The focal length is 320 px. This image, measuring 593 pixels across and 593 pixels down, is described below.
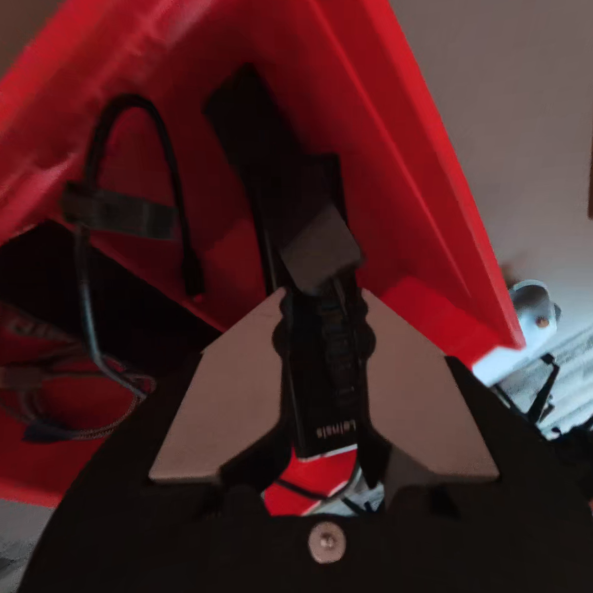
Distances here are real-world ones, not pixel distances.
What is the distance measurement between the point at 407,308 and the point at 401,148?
0.132 metres

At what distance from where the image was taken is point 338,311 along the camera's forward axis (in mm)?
172

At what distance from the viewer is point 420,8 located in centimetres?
17.6

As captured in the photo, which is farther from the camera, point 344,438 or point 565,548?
point 344,438

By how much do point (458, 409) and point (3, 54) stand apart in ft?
0.724

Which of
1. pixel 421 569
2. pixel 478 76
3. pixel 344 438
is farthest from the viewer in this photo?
pixel 478 76

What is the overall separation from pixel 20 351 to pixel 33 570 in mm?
201

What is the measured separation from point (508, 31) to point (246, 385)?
0.807 feet

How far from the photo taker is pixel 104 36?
85 millimetres

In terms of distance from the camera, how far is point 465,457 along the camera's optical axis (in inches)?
2.40

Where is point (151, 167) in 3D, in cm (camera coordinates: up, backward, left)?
(6.5, -18.0, 7.3)

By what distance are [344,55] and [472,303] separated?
13.7cm

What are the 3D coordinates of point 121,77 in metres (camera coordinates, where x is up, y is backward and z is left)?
(0.065, -0.108, 0.051)

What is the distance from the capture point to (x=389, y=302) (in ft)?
0.801

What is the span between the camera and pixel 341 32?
10.3 centimetres

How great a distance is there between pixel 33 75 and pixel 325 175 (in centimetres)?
11.7

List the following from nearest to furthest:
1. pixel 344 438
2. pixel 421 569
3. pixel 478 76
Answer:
pixel 421 569, pixel 344 438, pixel 478 76

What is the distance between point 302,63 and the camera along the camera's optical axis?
0.137m

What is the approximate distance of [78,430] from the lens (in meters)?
0.232

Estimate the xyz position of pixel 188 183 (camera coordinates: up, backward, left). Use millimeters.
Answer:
(60, -186, 57)

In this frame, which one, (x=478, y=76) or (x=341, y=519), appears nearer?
(x=341, y=519)

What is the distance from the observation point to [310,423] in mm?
173

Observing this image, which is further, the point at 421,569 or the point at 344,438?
the point at 344,438
